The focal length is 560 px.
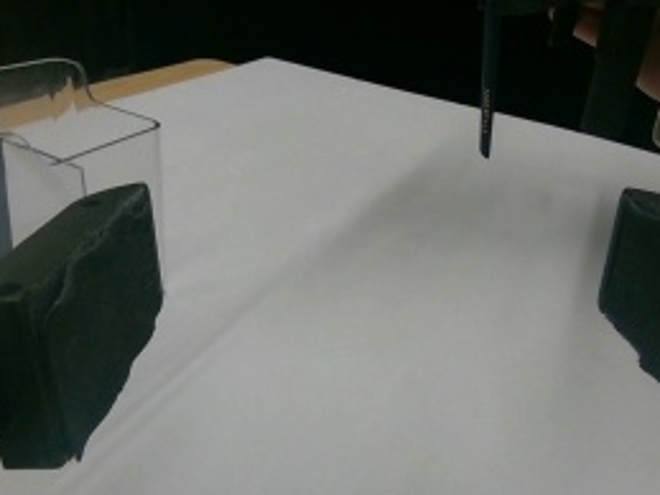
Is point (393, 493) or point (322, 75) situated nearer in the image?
point (393, 493)

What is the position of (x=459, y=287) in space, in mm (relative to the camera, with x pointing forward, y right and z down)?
(304, 72, 22)

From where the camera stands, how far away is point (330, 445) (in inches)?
8.15

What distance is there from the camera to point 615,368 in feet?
0.85

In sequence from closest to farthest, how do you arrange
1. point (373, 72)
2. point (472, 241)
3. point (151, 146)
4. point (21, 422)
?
1. point (21, 422)
2. point (151, 146)
3. point (472, 241)
4. point (373, 72)

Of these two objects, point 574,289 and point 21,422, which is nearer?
point 21,422

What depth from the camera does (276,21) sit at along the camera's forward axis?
1.35 metres

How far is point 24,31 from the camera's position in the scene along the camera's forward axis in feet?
7.14

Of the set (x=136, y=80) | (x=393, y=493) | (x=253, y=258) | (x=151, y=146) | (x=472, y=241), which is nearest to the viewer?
(x=393, y=493)

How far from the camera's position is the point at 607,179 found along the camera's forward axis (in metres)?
0.46

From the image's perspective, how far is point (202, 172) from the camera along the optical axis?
39.7cm

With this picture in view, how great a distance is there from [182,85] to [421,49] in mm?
683

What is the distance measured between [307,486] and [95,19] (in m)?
2.69

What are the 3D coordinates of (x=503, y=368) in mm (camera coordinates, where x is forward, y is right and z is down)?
(252, 79, 55)

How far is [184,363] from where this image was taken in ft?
0.77

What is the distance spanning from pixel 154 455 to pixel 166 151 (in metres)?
0.27

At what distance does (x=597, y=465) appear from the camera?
0.21 metres

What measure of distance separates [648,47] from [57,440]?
35.1cm

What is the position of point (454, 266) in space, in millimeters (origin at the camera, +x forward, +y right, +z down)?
(323, 73, 11)

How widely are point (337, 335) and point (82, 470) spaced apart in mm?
118

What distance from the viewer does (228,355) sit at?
0.24 metres

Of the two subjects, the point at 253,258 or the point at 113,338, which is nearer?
the point at 113,338

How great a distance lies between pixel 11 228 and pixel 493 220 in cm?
29.3
